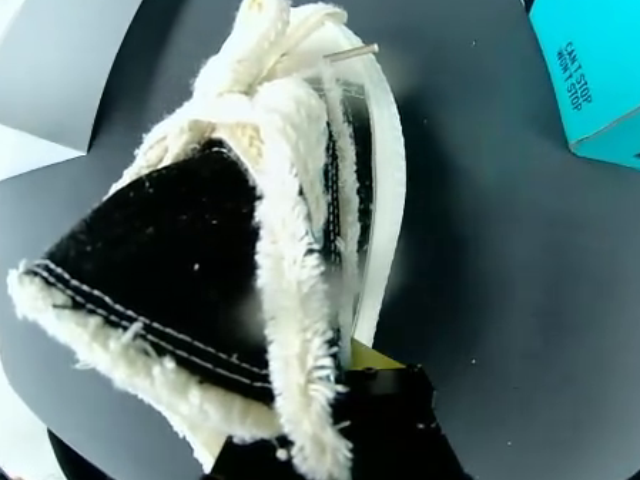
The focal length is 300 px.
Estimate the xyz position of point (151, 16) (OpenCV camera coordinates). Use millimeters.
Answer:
(-183, -232, 212)

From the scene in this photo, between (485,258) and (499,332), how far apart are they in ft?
0.153

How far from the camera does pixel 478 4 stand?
6.16 inches

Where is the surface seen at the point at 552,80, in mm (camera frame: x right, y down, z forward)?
(164, -114, 143)

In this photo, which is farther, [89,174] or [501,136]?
[89,174]

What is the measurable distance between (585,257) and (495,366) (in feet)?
0.309

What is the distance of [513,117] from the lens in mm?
152

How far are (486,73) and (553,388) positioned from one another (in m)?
0.220

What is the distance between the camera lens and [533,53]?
0.148m

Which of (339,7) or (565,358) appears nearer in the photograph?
(565,358)

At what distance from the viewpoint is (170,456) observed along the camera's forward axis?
18.9cm

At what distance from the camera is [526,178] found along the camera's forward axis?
0.491ft

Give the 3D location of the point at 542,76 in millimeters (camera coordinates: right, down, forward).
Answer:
(158, -118, 147)

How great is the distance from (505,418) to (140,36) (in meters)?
0.453

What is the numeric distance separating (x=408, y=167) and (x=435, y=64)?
77 millimetres

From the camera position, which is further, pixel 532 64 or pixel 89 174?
pixel 89 174

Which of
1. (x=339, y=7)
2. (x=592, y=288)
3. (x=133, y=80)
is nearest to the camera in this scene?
(x=592, y=288)

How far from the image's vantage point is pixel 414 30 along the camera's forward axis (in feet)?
0.544

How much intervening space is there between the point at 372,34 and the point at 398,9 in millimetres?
35

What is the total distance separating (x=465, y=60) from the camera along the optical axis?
15.9cm

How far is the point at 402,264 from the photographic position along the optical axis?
16.3 cm

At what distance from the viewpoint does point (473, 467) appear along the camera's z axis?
14.5 centimetres

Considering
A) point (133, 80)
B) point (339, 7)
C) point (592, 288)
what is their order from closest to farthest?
point (592, 288)
point (339, 7)
point (133, 80)
